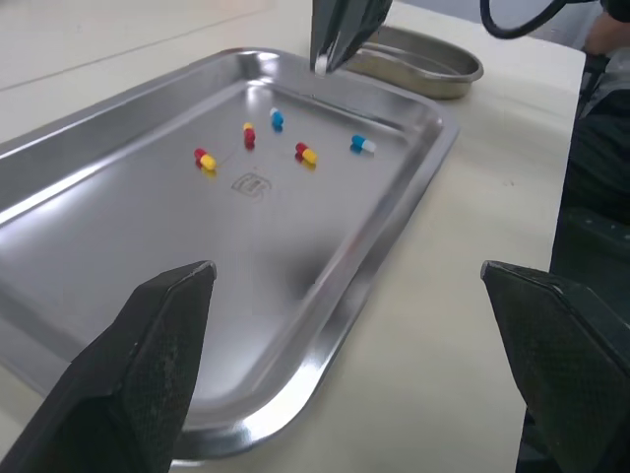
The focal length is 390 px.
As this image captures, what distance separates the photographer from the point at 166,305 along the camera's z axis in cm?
7.2

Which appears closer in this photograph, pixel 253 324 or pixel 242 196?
pixel 253 324

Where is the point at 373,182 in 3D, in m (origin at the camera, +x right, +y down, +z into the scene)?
(0.037, -0.037, 0.261)

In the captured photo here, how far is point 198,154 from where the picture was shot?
0.25m

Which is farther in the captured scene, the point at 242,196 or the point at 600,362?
the point at 242,196

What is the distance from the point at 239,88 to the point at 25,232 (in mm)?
208

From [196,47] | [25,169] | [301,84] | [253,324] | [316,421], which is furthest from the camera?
[196,47]

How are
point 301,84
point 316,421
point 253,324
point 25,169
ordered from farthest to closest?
point 301,84 > point 25,169 > point 253,324 > point 316,421

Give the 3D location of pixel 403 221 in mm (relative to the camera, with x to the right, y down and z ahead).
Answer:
(43, -9, 198)

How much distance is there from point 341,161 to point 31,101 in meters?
0.25

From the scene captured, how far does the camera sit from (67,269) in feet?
0.60

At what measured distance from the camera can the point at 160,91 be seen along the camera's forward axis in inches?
10.74

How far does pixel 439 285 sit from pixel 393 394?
0.07m

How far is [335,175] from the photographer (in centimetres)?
26.3

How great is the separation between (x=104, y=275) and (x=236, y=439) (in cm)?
11.1

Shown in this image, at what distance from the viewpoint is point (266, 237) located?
0.698 feet

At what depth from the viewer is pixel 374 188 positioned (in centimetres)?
25.6

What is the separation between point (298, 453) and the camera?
0.459 ft

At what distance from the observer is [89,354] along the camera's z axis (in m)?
0.06

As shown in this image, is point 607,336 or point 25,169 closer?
point 607,336

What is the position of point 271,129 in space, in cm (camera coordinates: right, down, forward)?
(-3.6, -8.3, 29.7)

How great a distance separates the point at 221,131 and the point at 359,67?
17.9 cm

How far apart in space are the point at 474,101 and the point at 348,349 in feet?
1.05
